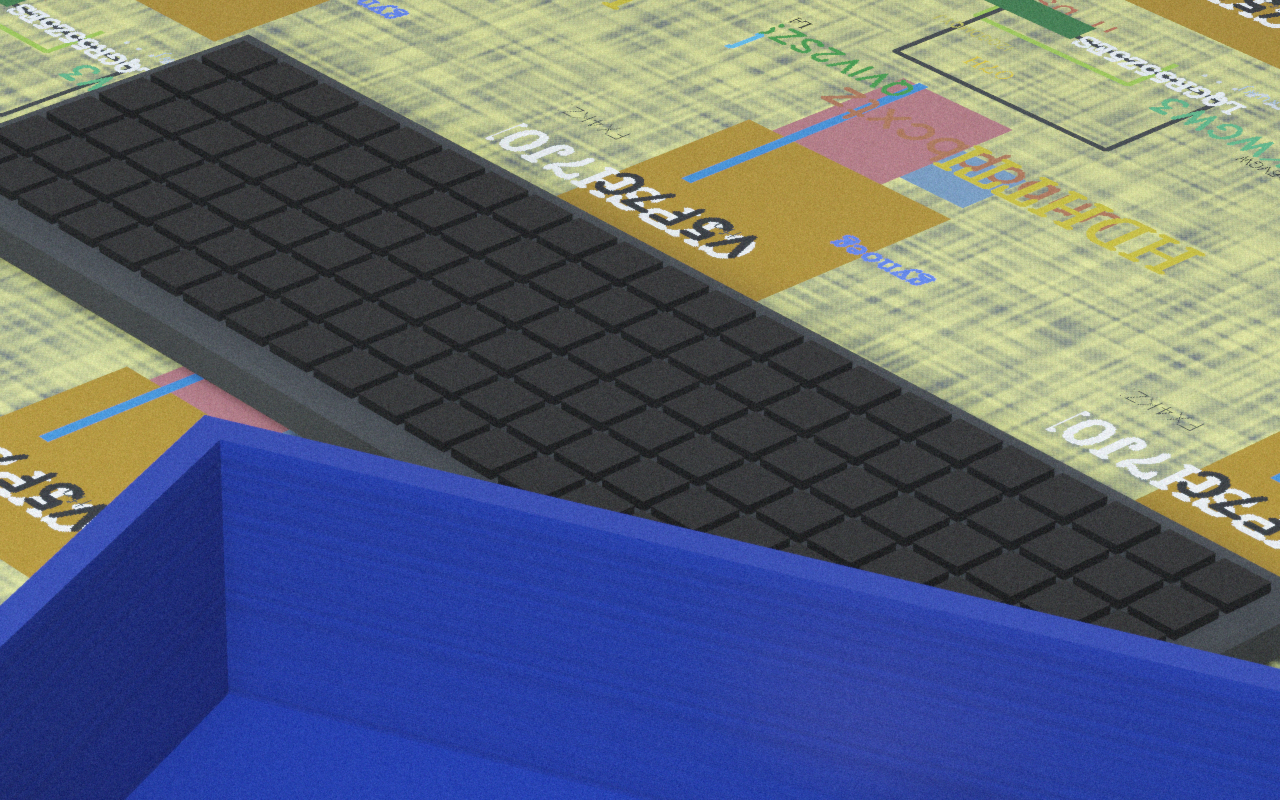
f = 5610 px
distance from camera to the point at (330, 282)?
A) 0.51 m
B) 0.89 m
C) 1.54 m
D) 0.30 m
C) 1.54 m
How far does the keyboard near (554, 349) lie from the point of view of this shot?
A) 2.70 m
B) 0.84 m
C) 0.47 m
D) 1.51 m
D) 1.51 m
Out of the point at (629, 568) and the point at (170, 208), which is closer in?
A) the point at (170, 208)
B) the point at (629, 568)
B) the point at (629, 568)
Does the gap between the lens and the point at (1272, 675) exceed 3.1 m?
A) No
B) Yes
A) No
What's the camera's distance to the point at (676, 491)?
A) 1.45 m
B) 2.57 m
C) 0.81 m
A) 1.45 m
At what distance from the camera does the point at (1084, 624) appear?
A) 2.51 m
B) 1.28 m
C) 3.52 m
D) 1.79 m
B) 1.28 m
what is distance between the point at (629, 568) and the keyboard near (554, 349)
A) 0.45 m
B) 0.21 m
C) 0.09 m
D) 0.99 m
B) 0.21 m
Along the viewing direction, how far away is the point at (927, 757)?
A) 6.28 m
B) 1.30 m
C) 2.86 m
B) 1.30 m
